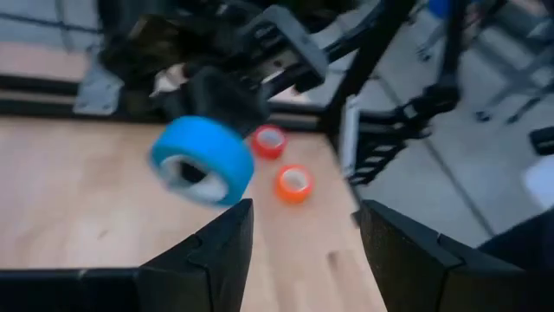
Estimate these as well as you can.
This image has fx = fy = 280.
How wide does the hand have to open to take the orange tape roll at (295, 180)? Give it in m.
0.062 metres
